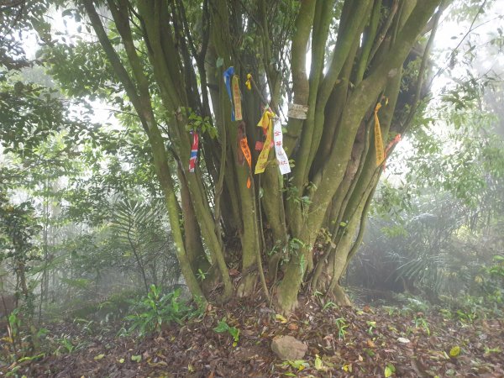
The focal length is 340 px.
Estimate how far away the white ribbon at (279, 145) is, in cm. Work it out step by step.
Opposite edges: (273, 118), (285, 174)
Actual size ≈ 36.7 cm
Apparent size = √((285 − 273)² + (174 − 118)²) = 57 px
Depth = focal length × actual size / apparent size = 340 × 36.7 / 57 = 218.9 cm
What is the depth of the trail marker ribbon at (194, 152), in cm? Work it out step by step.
Opposite edges: (196, 132), (191, 172)
Actual size ≈ 31.8 cm
Apparent size = √((196 − 191)² + (172 − 132)²) = 40 px
Depth = focal length × actual size / apparent size = 340 × 31.8 / 40 = 270.3 cm
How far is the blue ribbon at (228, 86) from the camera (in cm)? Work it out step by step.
Opposite edges: (231, 66), (231, 119)
Actual size ≈ 37.8 cm
Apparent size = 119 − 66 = 53 px
Depth = focal length × actual size / apparent size = 340 × 37.8 / 53 = 242.5 cm
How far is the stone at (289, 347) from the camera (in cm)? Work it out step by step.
Opposite edges: (270, 346), (307, 348)
Actual size ≈ 24.2 cm
Apparent size = √((307 − 270)² + (348 − 346)²) = 37 px
Depth = focal length × actual size / apparent size = 340 × 24.2 / 37 = 222.4 cm
